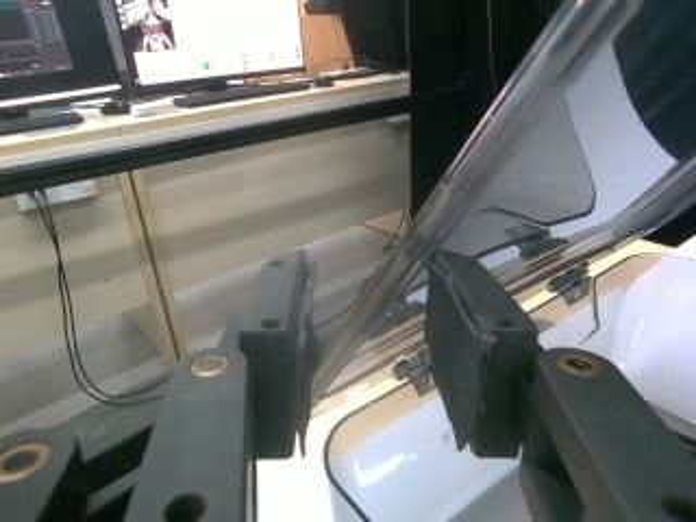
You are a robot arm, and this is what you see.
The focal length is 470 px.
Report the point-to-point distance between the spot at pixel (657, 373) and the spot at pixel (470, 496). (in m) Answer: 0.14
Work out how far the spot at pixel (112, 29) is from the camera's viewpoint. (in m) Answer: 1.31
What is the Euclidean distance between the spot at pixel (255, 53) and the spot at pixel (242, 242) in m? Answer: 0.64
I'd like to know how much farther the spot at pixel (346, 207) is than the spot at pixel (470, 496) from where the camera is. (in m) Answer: 1.42
